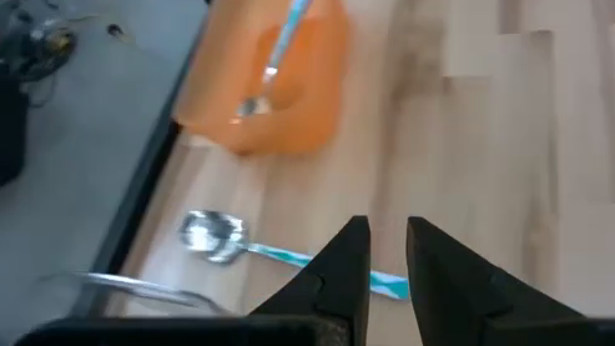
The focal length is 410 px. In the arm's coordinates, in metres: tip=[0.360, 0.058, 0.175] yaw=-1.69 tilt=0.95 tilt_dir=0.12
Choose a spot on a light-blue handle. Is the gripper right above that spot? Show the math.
Light-blue handle: at (391, 285)
Spot straight below the gripper: (461, 337)
Error right in the image ~ -0.041 m
Error up in the image ~ 0.033 m
Image right, in the arm's axes = (cos(yaw), sin(yaw)) = (cos(-1.69), sin(-1.69)) = (-0.119, -0.993)
Image up, in the arm's axes = (-sin(yaw), cos(yaw)) = (0.993, -0.119)
Move = error right * image right + error up * image up = -0.041 * (-0.119, -0.993) + 0.033 * (0.993, -0.119) = (0.038, 0.037) m
New position = tip + move = (0.360, 0.058) + (0.038, 0.037) = (0.398, 0.095) m
Length of the move = sqrt(0.038**2 + 0.037**2) = 0.053 m
Lined up (within 0.02 m)? 0.053 >= 0.02, so no
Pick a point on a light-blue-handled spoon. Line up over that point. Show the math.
Light-blue-handled spoon: at (213, 231)
Spot straight below the gripper: (461, 337)
Error right in the image ~ -0.185 m
Error up in the image ~ 0.088 m
Image right, in the arm's axes = (cos(yaw), sin(yaw)) = (cos(-1.69), sin(-1.69)) = (-0.119, -0.993)
Image up, in the arm's axes = (-sin(yaw), cos(yaw)) = (0.993, -0.119)
Move = error right * image right + error up * image up = -0.185 * (-0.119, -0.993) + 0.088 * (0.993, -0.119) = (0.109, 0.173) m
New position = tip + move = (0.360, 0.058) + (0.109, 0.173) = (0.469, 0.231) m
Length of the move = sqrt(0.109**2 + 0.173**2) = 0.204 m
Lined up already (within 0.02 m)? 0.204 >= 0.02, so no
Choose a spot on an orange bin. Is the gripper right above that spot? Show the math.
Orange bin: at (293, 129)
Spot straight below the gripper: (461, 337)
Error right in the image ~ -0.107 m
Error up in the image ~ 0.157 m
Image right, in the arm's axes = (cos(yaw), sin(yaw)) = (cos(-1.69), sin(-1.69)) = (-0.119, -0.993)
Image up, in the arm's axes = (-sin(yaw), cos(yaw)) = (0.993, -0.119)
Move = error right * image right + error up * image up = -0.107 * (-0.119, -0.993) + 0.157 * (0.993, -0.119) = (0.169, 0.088) m
New position = tip + move = (0.360, 0.058) + (0.169, 0.088) = (0.529, 0.146) m
Length of the move = sqrt(0.169**2 + 0.088**2) = 0.191 m
Lined up (within 0.02 m)? 0.191 >= 0.02, so no
